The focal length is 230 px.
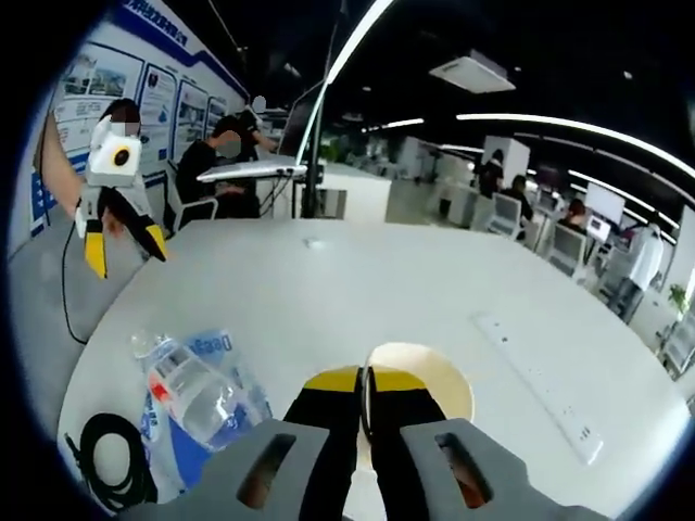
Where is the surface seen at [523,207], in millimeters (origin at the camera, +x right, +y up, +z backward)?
(2076, 732, -2323)

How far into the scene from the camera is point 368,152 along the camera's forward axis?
15.772 ft

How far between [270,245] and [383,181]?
1675mm

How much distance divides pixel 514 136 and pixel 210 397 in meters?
6.052

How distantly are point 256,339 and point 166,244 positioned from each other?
38.1cm

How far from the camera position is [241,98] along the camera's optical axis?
340.2cm

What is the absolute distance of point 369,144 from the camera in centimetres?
475.5

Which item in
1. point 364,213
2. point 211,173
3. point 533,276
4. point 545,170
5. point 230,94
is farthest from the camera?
point 230,94

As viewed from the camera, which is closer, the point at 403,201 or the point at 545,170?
the point at 545,170

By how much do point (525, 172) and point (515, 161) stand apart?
14.76 inches

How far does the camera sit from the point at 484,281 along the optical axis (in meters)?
0.438

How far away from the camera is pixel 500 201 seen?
245.3cm

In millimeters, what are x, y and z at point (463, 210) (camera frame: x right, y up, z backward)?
(1883, 1018, -3855)

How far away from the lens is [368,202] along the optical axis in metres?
1.997

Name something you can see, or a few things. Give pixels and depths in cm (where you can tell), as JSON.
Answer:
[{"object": "white power strip", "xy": [540, 382], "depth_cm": 19.9}, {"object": "coiled black cable", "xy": [106, 466]}, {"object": "bottle", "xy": [185, 394], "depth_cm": 9.2}]

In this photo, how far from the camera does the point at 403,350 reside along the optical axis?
131 mm

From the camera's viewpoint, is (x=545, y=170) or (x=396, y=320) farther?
(x=545, y=170)

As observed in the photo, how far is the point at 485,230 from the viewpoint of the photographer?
2.856m
